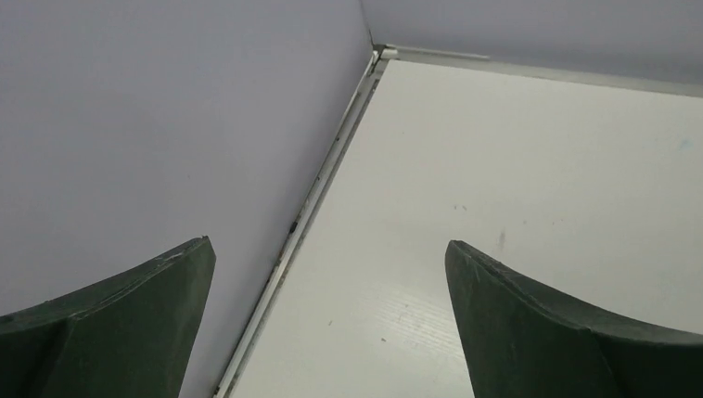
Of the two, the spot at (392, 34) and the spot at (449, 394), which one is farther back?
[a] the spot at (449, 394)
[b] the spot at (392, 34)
b
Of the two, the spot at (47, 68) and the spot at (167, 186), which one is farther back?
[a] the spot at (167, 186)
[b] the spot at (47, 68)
a
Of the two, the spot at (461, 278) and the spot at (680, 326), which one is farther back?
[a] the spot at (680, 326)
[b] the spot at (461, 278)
a
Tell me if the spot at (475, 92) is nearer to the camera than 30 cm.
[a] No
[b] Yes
a
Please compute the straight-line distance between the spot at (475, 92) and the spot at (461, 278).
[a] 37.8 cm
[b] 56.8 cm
b
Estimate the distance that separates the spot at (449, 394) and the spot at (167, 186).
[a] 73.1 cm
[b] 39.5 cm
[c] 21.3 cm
b
